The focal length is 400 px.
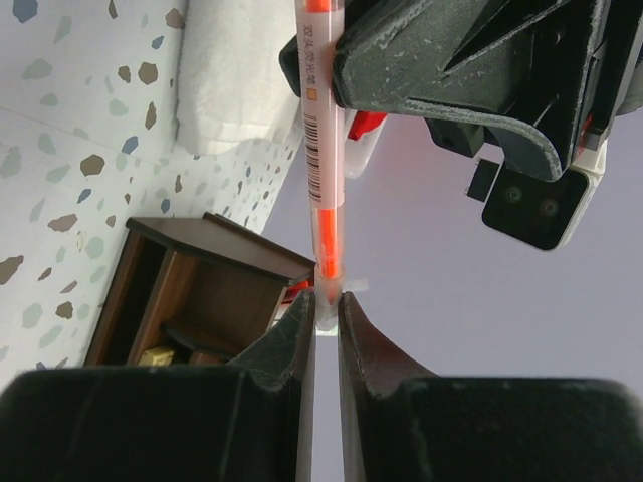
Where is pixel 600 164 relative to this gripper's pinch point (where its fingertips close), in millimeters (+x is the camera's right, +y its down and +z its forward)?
(125, -56, 29)

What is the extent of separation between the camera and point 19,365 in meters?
0.263

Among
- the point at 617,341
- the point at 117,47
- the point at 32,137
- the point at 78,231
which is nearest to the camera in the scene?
the point at 32,137

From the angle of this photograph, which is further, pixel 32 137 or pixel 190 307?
pixel 190 307

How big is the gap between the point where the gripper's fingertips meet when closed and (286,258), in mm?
248

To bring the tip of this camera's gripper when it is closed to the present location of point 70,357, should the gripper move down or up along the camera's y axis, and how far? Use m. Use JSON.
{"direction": "down", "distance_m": 0.071}

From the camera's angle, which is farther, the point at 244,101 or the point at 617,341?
the point at 617,341

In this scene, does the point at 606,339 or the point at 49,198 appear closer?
the point at 49,198

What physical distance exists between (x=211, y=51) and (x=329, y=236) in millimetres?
218

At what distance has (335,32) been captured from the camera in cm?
8.0

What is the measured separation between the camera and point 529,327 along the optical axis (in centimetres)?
61.1

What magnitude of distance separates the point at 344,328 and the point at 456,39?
0.079 m

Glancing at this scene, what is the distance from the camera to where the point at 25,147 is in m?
0.202

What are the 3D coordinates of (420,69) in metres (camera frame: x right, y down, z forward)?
(0.022, -0.043, 0.095)

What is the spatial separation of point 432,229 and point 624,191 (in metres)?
0.289

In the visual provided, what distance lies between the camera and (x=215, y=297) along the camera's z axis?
13.65 inches

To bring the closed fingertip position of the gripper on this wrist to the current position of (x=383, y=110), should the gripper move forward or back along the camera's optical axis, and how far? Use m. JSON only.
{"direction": "back", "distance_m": 0.055}

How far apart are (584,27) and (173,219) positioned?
0.330 meters

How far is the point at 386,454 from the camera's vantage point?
3.9 cm

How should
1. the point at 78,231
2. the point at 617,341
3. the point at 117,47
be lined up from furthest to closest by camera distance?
1. the point at 617,341
2. the point at 78,231
3. the point at 117,47

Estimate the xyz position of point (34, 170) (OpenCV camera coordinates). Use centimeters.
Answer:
(-16.1, -4.2, 21.3)

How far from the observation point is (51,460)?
0.030 metres

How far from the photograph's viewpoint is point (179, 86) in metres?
0.289

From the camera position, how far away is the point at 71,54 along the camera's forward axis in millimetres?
204

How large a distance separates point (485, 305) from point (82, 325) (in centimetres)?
54.4

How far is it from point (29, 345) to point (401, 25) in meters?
0.304

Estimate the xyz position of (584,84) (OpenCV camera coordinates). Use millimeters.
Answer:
(84, -53, 128)
